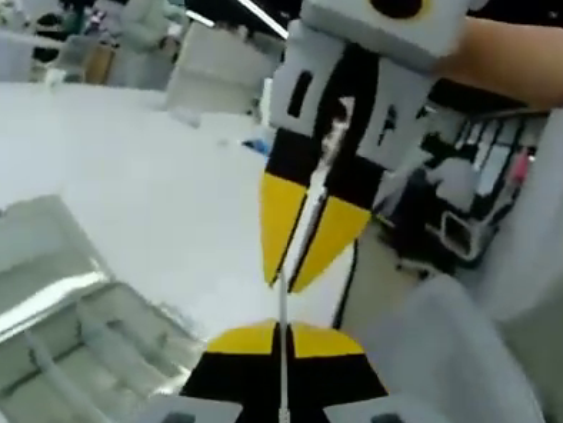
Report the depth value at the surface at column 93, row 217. About 0.364 m.
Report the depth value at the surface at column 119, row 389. About 0.188 m.
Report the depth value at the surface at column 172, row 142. About 0.792 m.
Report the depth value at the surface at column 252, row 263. About 0.442 m.
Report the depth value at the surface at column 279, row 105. About 0.136 m.
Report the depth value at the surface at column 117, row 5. About 2.998 m.
